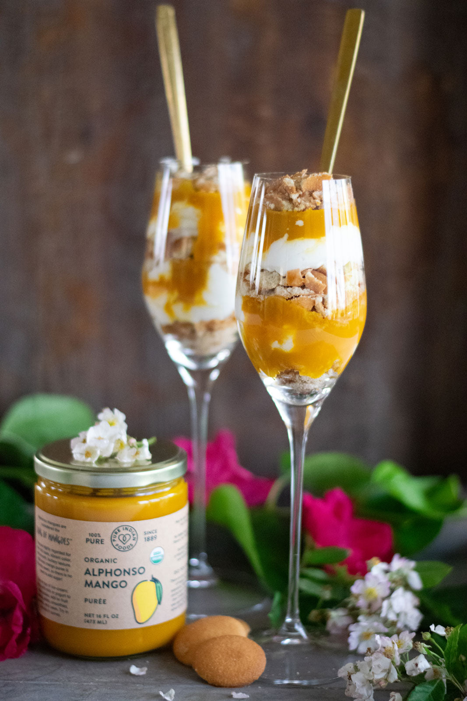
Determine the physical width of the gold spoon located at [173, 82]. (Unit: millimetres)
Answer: Around 11 millimetres across.
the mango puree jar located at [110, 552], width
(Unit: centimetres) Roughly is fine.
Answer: Approximately 8 centimetres.
